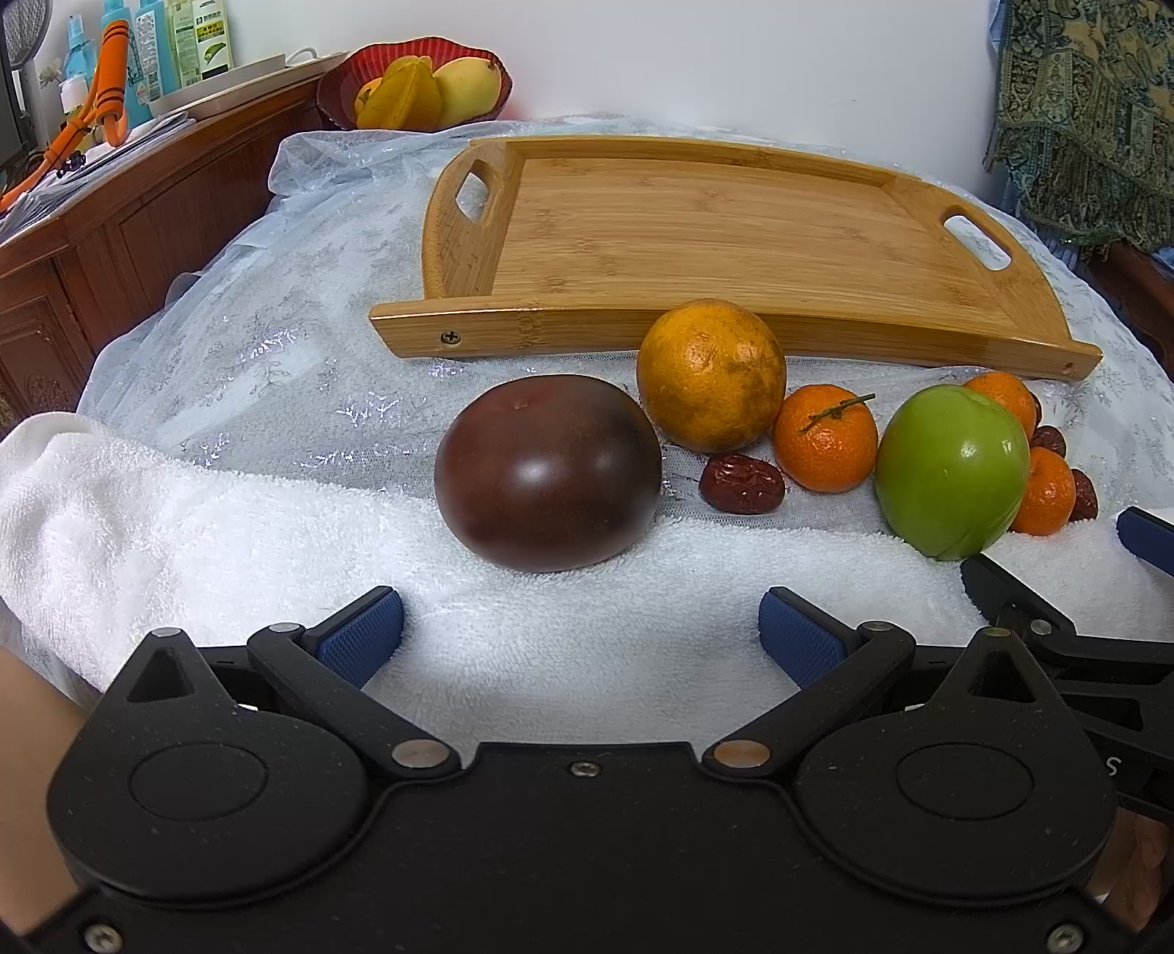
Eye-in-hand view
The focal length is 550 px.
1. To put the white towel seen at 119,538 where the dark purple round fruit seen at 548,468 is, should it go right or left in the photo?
right
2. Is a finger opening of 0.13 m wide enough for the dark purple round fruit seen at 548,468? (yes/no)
yes
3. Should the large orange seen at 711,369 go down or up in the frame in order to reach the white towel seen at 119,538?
down
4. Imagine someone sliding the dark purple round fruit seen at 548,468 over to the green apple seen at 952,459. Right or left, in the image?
right
